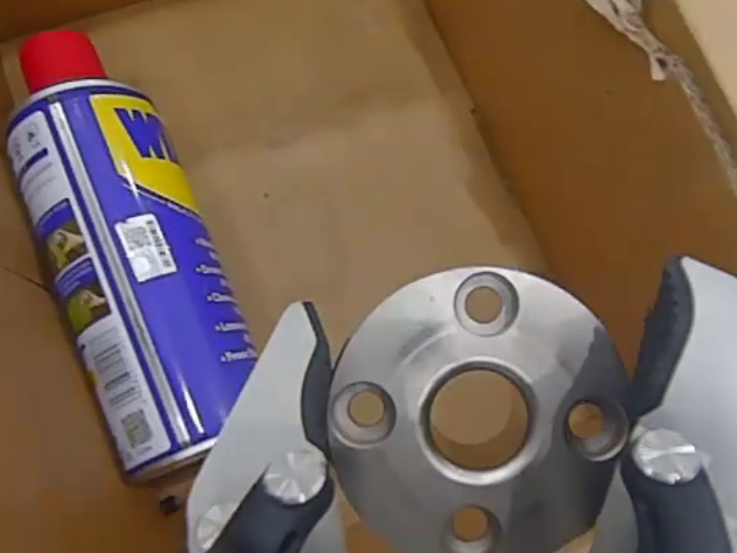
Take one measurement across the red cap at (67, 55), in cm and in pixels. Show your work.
Physical span: about 3.1 cm
Endpoints: (20, 67), (94, 49)
Span in pixels = sqrt((94 - 20)^2 + (67 - 49)^2) = 76 px
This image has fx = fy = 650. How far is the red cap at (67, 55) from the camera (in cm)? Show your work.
Depth = focal length * physical span / span in pixels = 650 * 3.1 / 76 = 26.5 cm
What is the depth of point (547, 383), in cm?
10.9
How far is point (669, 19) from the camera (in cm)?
20.5
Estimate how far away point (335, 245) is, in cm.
32.9
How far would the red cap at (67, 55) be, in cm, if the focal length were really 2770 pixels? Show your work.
Depth = focal length * physical span / span in pixels = 2770 * 3.1 / 76 = 113.0 cm
